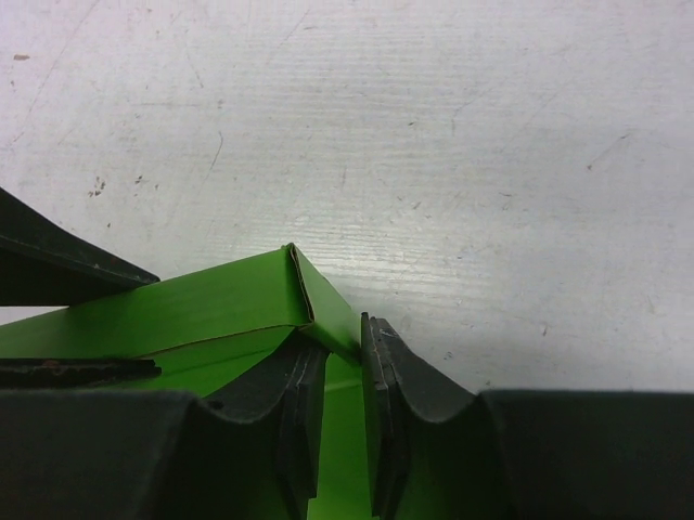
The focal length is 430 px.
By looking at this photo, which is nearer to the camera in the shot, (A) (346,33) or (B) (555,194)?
(B) (555,194)

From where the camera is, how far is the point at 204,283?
0.391 feet

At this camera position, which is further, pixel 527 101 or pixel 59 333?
pixel 527 101

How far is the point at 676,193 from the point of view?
0.16 m

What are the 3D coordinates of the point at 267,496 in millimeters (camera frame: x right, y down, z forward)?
(-12, 37, 65)

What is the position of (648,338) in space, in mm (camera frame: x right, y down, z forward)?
(112, 30, 156)

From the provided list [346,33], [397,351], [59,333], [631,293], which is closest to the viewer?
[397,351]

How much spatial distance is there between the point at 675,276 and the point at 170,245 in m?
0.22

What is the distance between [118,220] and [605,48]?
0.792ft

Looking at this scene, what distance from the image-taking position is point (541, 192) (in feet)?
0.57

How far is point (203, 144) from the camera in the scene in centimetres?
21.6

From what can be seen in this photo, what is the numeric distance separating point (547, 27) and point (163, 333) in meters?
0.20

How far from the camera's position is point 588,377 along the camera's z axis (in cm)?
15.8

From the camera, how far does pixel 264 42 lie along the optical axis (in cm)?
21.9

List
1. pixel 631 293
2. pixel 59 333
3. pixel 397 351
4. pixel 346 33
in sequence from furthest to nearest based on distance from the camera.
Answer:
pixel 346 33, pixel 631 293, pixel 59 333, pixel 397 351

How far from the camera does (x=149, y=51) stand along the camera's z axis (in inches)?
9.28

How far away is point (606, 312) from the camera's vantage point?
16.1 centimetres

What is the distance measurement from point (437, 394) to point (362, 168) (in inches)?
5.24

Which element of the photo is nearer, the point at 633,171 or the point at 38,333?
the point at 38,333

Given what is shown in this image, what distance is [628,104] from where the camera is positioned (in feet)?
0.56

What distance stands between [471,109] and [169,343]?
15.4cm

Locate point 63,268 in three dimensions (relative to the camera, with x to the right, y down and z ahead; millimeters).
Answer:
(-69, 2, 104)

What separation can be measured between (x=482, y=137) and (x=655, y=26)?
8.2cm
